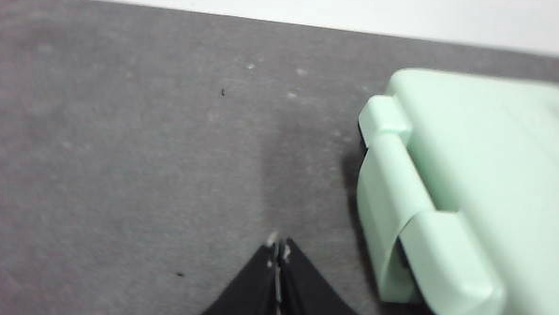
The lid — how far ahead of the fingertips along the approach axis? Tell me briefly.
Around 0.099 m forward.

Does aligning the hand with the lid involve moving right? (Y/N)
Y

